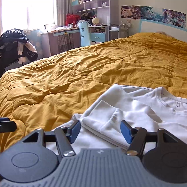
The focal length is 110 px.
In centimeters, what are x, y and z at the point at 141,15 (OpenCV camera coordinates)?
(79.4, -138.3, 137.4)

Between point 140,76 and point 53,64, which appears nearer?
point 140,76

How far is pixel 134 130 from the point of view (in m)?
0.089

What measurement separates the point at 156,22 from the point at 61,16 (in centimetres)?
210.4

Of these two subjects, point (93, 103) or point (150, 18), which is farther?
point (150, 18)

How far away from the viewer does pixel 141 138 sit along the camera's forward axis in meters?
0.071

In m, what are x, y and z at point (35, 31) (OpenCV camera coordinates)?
(-1.323, -1.404, 1.891)

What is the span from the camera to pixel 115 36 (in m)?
1.634

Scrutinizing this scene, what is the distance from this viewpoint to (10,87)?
0.340 m

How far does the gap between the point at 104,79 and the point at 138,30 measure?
1753 mm

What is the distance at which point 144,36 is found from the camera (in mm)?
1184

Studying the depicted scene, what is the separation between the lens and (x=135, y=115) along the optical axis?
22.6 cm

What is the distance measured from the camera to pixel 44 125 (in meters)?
0.211

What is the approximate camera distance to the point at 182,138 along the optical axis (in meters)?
0.156

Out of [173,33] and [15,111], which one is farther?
[173,33]

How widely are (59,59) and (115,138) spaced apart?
0.553 m

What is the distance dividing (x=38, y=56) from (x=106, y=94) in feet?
7.999
